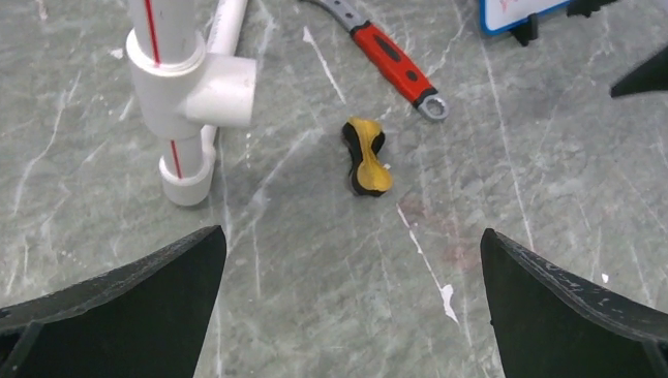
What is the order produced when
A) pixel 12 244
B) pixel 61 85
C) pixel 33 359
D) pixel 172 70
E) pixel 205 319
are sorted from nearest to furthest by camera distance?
pixel 33 359 < pixel 205 319 < pixel 172 70 < pixel 12 244 < pixel 61 85

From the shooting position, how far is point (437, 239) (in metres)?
0.397

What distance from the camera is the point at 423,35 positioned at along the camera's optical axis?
50.6cm

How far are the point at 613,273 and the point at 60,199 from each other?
0.495m

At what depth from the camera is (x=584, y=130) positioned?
1.648 feet

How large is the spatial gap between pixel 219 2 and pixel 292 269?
0.854 ft

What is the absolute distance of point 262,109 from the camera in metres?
0.414

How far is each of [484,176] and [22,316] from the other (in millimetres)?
415

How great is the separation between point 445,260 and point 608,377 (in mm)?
331

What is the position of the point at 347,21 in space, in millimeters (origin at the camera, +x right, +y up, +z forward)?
(16, 178, 472)

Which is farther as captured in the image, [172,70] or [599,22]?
[599,22]

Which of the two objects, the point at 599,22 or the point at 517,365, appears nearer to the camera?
the point at 517,365

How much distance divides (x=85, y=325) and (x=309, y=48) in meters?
0.413

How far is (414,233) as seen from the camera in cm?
39.5

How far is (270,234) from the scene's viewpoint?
366 mm

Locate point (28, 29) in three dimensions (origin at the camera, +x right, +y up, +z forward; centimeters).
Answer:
(-25.8, 13.6, 39.6)

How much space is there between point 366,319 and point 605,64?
481mm

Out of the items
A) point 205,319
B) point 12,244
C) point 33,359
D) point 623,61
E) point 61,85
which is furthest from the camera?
point 623,61

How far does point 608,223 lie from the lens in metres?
0.451

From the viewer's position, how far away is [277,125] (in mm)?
411

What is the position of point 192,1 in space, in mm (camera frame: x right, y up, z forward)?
(-57, 77, 186)

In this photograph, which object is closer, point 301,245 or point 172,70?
point 172,70

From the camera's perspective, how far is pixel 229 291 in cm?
34.0
